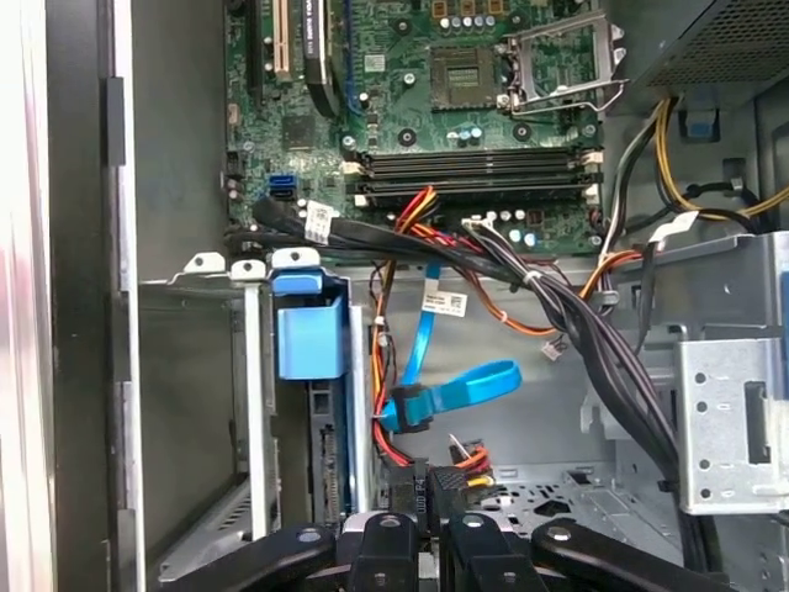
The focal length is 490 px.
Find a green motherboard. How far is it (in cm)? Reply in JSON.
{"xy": [421, 73], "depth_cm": 32.3}
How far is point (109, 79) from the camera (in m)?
0.172
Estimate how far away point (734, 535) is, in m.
0.190
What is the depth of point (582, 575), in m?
0.102
